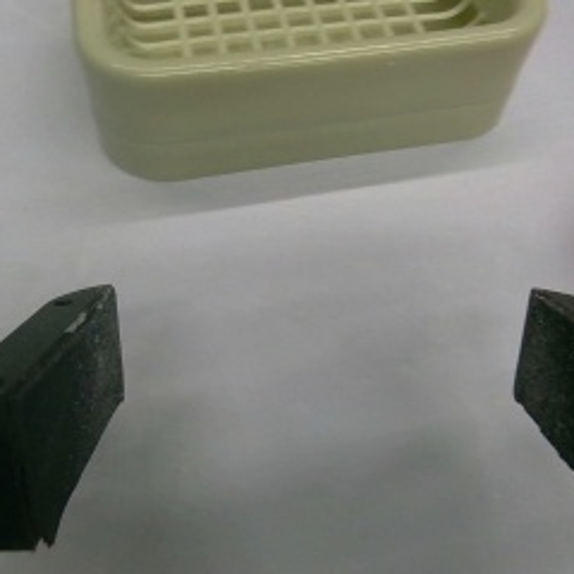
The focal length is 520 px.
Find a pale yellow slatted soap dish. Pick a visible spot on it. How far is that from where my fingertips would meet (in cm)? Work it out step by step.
Where the fingertips would meet: pixel (314, 321), depth: about 11.4 cm
Pale yellow slatted soap dish: pixel (240, 84), depth: about 12.1 cm
Forward = object depth - fingertip depth = 12.1 - 11.4 = 0.7 cm
Right of the fingertips: about -1.7 cm
Down from the fingertips: about -5.5 cm
Distance = sqrt(forward^2 + right^2 + down^2) = sqrt(0.7^2 + (-1.7)^2 + (-5.5)^2) = 5.8 cm
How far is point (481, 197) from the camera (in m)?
0.144
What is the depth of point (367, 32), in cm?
15.1
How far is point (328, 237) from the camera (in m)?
0.135
